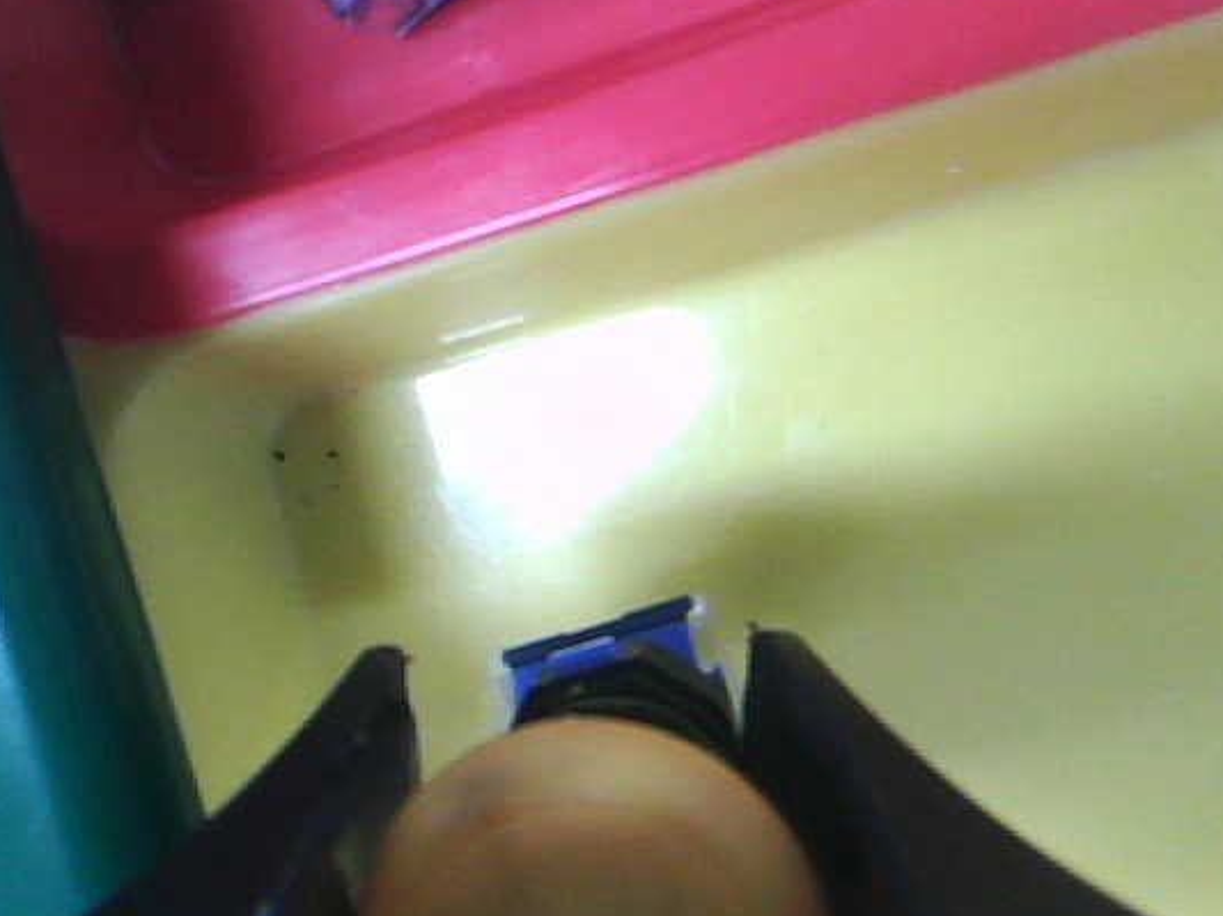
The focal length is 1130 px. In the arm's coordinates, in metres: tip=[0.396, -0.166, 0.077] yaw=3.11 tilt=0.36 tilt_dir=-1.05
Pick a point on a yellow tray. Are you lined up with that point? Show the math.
Yellow tray: pixel (937, 384)
Where the gripper would land: (599, 731)
Gap right in the image ≈ 0.039 m
Gap up in the image ≈ 0.034 m
Image right, in the arm's axes = (cos(yaw), sin(yaw)) = (cos(3.11), sin(3.11)) = (-1.000, 0.032)
Image up, in the arm's axes = (-sin(yaw), cos(yaw)) = (-0.032, -1.000)
Move = gap right · image right + gap up · image up = 0.039 · (-1.000, 0.032) + 0.034 · (-0.032, -1.000) = (-0.040, -0.033) m
Goal = tip + move = (0.396, -0.166) + (-0.040, -0.033) = (0.356, -0.199) m
Distance to move = √((-0.040)² + (-0.033)²) = 0.052 m
Lined up (within 0.02 m)? 0.052 ≥ 0.02, so no
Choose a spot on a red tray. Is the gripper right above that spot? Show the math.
Red tray: pixel (223, 154)
Where the gripper would land: (599, 731)
Gap right in the image ≈ -0.070 m
Gap up in the image ≈ 0.073 m
Image right, in the arm's axes = (cos(yaw), sin(yaw)) = (cos(3.11), sin(3.11)) = (-1.000, 0.032)
Image up, in the arm's axes = (-sin(yaw), cos(yaw)) = (-0.032, -1.000)
Move = gap right · image right + gap up · image up = -0.070 · (-1.000, 0.032) + 0.073 · (-0.032, -1.000) = (0.068, -0.075) m
Goal = tip + move = (0.396, -0.166) + (0.068, -0.075) = (0.464, -0.241) m
Distance to move = √(0.068² + (-0.075)²) = 0.101 m
Lined up (within 0.02 m)? 0.101 ≥ 0.02, so no
